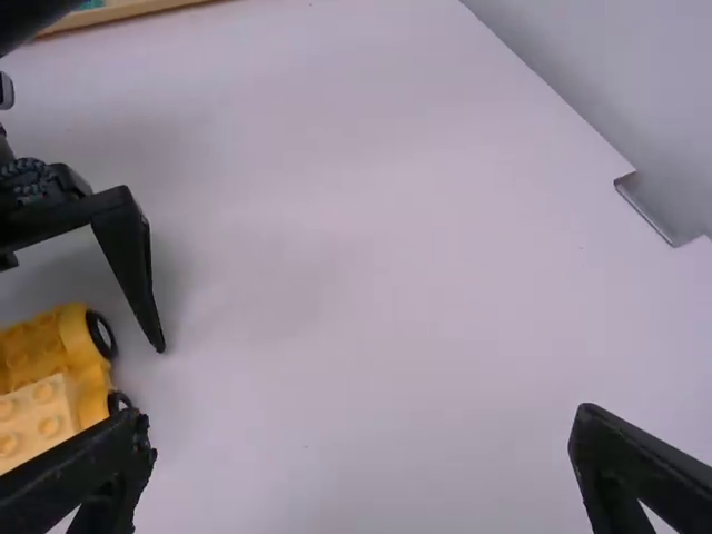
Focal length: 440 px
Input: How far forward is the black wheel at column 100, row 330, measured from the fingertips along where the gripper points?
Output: For the fingertips to be even with the black wheel at column 100, row 330, the arm must advance 12.3 cm.
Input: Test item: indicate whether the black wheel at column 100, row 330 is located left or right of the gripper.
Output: To bring the tool in line with the black wheel at column 100, row 330, nudge it left.
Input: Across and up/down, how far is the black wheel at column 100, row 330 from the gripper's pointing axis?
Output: The sideways and vertical offset from the gripper's axis to the black wheel at column 100, row 330 is 13.8 cm to the left and 5.6 cm down.
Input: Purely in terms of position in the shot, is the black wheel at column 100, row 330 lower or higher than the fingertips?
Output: The black wheel at column 100, row 330 is higher in the shot.
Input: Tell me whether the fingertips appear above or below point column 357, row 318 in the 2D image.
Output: In the 2D image, the fingertips are below point column 357, row 318.
